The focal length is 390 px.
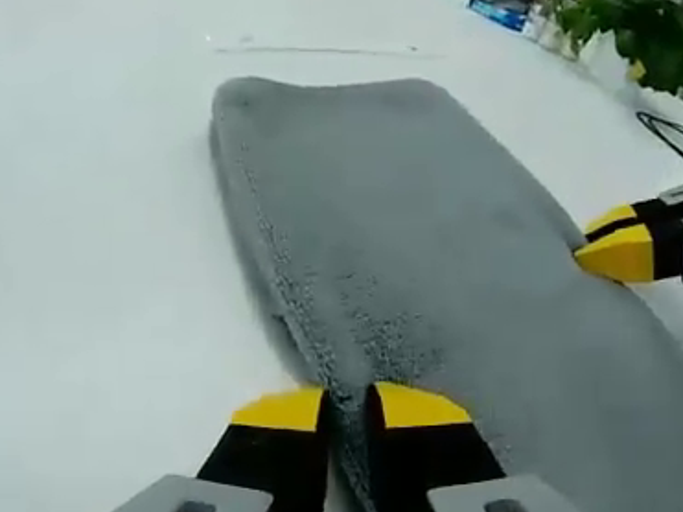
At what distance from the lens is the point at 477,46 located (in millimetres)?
512

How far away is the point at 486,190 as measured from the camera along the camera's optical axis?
0.655 feet

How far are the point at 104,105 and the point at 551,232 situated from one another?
296 millimetres

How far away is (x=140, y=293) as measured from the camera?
140 mm

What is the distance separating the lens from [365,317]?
0.136 metres

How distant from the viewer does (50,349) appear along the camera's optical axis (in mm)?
114

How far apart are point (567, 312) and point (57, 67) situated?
411mm

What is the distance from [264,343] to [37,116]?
230mm

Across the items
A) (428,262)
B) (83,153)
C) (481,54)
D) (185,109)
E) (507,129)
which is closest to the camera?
(428,262)

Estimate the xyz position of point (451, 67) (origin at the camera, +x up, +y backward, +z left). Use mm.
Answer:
(215, -398, -126)

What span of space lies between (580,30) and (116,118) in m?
0.751

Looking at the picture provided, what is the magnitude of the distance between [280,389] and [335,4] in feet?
1.880

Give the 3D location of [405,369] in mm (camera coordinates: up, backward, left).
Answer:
(-38, -125, -21)

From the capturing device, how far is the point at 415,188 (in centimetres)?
18.9

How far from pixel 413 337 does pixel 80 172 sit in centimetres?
18.7

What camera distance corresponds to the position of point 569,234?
19.6cm

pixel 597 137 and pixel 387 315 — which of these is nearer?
pixel 387 315

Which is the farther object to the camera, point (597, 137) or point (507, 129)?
point (597, 137)

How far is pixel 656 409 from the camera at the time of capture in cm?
12.0

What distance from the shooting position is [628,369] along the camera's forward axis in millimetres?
134

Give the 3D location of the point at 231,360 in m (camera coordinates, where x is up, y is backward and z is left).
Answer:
(-0.038, -0.133, 0.040)

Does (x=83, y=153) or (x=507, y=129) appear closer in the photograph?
(x=83, y=153)

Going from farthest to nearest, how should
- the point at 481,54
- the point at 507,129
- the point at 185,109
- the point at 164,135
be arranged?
the point at 481,54, the point at 507,129, the point at 185,109, the point at 164,135
